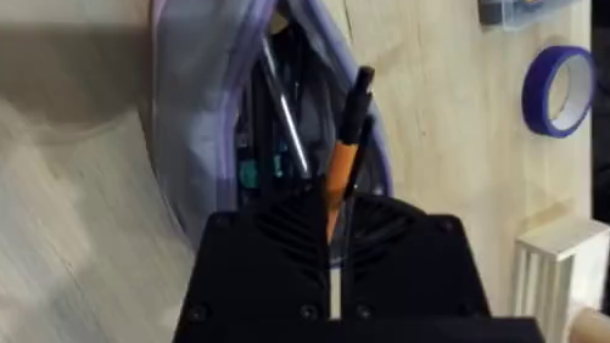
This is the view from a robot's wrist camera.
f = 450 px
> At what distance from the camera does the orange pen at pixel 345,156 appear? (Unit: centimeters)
It's about 19.1 cm away.
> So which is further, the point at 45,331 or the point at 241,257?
The point at 45,331 sits farther back.
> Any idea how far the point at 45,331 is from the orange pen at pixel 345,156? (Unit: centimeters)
My estimate is 21.7 cm.
